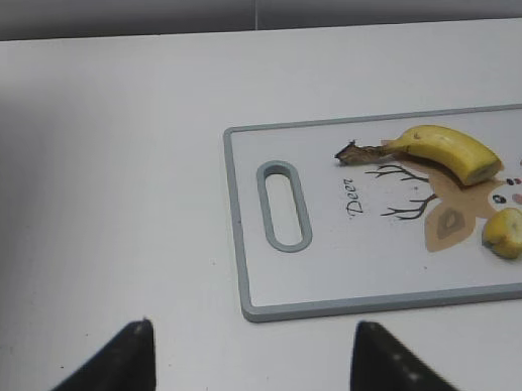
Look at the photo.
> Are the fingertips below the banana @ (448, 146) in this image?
Yes.
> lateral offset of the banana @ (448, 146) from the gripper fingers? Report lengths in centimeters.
Right by 18.2 centimeters.
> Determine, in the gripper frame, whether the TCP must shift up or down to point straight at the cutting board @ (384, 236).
Down.
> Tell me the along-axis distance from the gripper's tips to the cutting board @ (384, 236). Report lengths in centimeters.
29.4 centimeters.
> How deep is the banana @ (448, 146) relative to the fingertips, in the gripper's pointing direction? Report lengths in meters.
0.352 meters.
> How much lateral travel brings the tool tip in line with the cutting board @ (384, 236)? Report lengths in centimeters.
Right by 11.6 centimeters.
